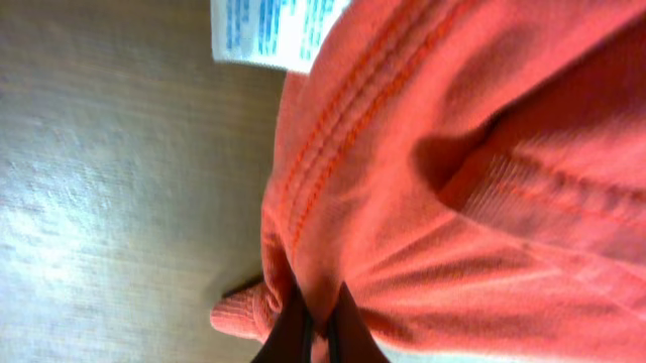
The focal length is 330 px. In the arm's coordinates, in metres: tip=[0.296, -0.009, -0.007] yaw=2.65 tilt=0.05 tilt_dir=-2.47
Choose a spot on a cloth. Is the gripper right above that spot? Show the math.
Cloth: at (456, 192)
Going straight down, the gripper lands at: (321, 280)
Offset right in the image ~ 0.035 m
Offset up in the image ~ 0.034 m
Image right, in the arm's axes = (cos(yaw), sin(yaw)) = (cos(2.65), sin(2.65)) = (-0.882, 0.472)
Image up, in the arm's axes = (-sin(yaw), cos(yaw)) = (-0.472, -0.882)
Move = offset right * image right + offset up * image up = 0.035 * (-0.882, 0.472) + 0.034 * (-0.472, -0.882) = (-0.047, -0.013) m
Goal = tip + move = (0.296, -0.009) + (-0.047, -0.013) = (0.249, -0.022) m
Length of the move = sqrt((-0.047)**2 + (-0.013)**2) = 0.049 m
Lined up (within 0.02 m)? 0.049 >= 0.02, so no
